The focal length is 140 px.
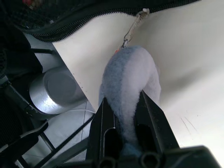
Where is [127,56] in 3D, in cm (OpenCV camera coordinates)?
(0.9, -1.5, 7.5)

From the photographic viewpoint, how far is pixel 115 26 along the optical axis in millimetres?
138

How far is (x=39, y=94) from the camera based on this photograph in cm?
23.8

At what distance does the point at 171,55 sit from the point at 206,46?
38 mm

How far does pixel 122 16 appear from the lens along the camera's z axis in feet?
0.44

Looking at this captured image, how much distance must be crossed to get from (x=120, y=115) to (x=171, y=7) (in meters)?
0.12

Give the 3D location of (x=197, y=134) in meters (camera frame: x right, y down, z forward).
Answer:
(0.093, 0.054, 0.146)

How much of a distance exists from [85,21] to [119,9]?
35 mm

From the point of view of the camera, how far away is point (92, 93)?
0.500 feet

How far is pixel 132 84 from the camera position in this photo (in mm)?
70

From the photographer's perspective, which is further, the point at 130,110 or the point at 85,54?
the point at 85,54

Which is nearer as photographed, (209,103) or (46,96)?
(209,103)

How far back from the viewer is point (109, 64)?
79mm

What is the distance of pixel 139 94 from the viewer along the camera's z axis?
0.07 meters

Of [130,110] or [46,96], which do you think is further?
[46,96]

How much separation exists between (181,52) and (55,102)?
8.22 inches

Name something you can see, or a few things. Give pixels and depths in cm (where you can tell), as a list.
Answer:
- fluffy pale-blue charm (131, 73): 7.1 cm
- small chain (135, 24)

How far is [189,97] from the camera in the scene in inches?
5.54
